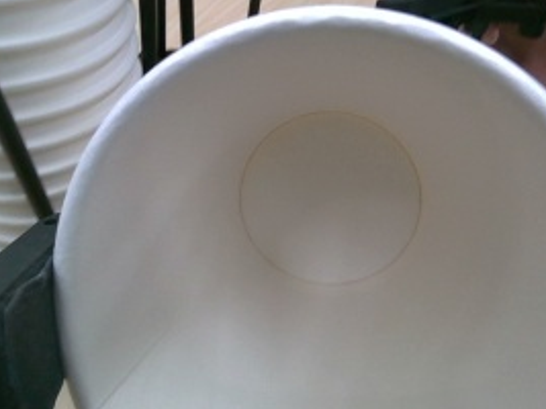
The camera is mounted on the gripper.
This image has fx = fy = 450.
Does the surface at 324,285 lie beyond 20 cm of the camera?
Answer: nope
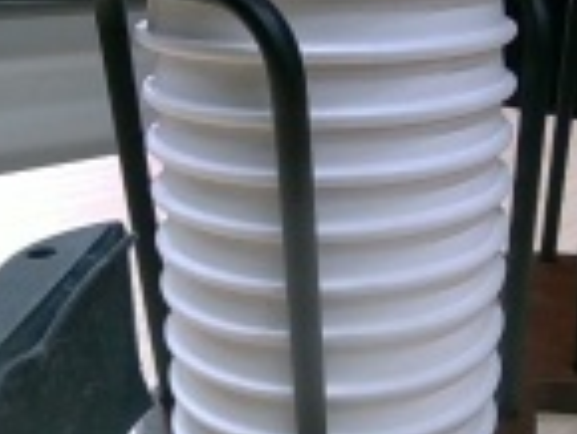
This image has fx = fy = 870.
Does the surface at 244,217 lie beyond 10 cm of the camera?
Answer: yep
